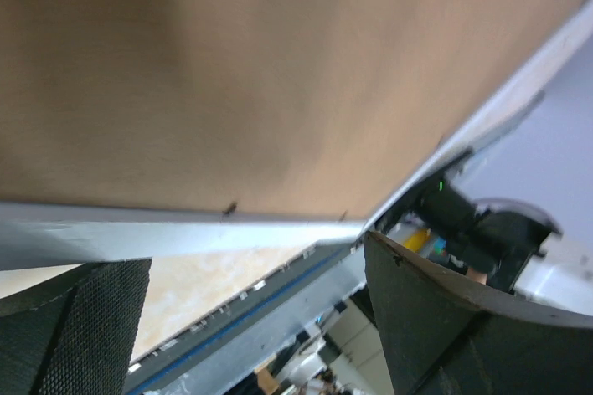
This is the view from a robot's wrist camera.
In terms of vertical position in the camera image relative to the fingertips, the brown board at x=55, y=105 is further up.
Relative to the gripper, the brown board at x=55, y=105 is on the left.
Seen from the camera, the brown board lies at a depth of 3 inches.
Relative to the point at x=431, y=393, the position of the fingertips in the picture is higher.
